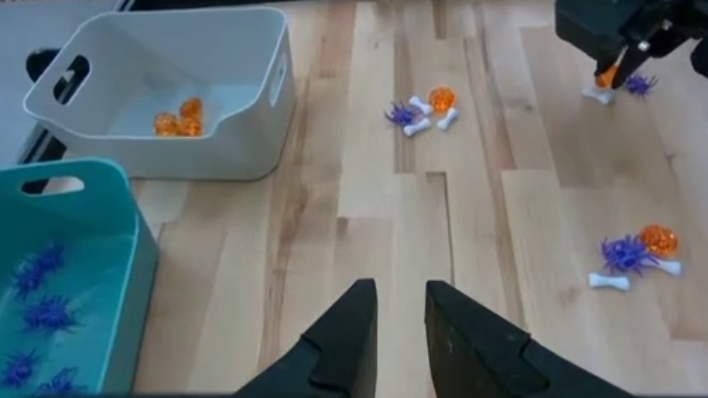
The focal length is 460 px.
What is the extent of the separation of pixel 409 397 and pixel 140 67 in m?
0.401

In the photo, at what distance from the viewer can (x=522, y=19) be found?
0.495 metres

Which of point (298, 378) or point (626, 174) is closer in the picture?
point (298, 378)

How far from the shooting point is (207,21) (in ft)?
1.383

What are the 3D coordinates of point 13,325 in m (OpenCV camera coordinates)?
(-0.247, 0.092, 0.328)

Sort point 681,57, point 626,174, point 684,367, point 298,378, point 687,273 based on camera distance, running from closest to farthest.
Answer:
point 298,378, point 684,367, point 687,273, point 626,174, point 681,57

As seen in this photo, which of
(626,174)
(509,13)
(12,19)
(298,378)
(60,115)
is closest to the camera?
(298,378)

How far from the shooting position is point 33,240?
0.359 m

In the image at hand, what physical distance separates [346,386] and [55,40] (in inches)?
105.44

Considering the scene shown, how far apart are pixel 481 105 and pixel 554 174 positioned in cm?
9.8

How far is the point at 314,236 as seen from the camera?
13.91 inches

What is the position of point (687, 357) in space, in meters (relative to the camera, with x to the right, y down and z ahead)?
(0.203, 0.097, 0.269)

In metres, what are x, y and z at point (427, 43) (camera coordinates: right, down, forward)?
(0.077, -0.163, 0.487)

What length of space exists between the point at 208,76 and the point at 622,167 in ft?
1.266

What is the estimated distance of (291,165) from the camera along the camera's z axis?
0.401 m

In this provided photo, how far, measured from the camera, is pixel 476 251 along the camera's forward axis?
0.330 m

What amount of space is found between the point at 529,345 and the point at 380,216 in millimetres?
287

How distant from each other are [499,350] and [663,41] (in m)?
0.355

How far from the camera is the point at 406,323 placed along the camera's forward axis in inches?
11.89

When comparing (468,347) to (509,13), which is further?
(509,13)

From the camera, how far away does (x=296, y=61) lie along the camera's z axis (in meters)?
0.490

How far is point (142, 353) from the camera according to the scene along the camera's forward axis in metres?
0.309

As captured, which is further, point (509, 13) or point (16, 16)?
point (16, 16)
